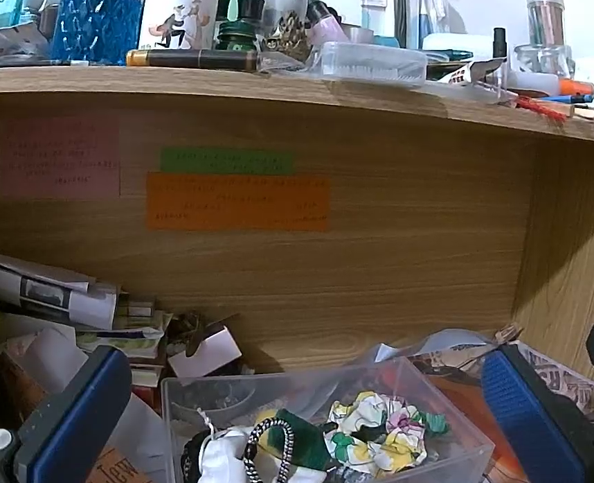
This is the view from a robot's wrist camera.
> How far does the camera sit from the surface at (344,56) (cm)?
The z-distance from the camera to the surface at (344,56) is 22.2 cm.
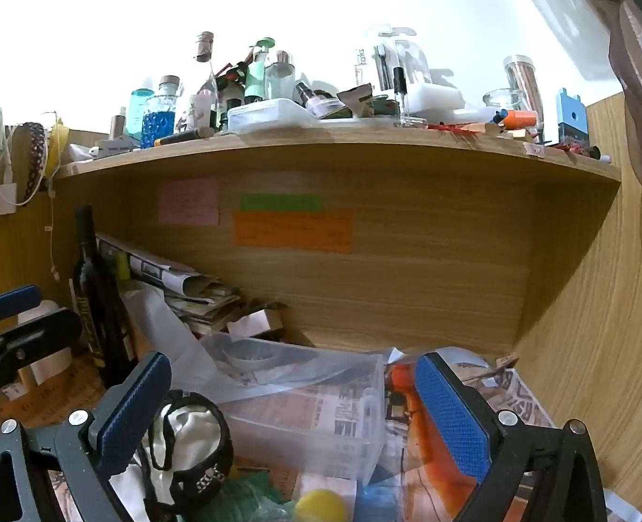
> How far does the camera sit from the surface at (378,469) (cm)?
The z-distance from the camera to the surface at (378,469) is 26.0 cm.
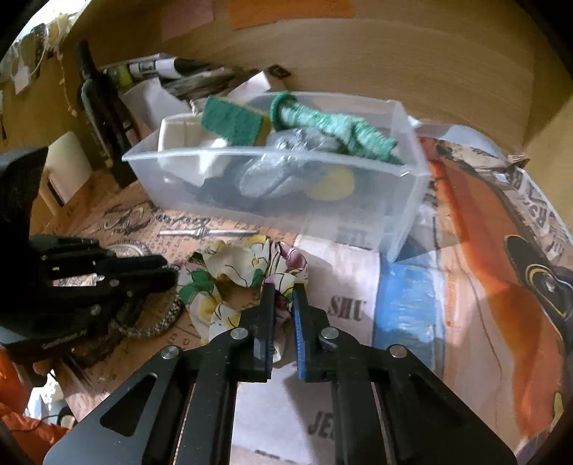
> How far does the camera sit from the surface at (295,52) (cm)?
The z-distance from the camera to the surface at (295,52) is 26.1 cm.
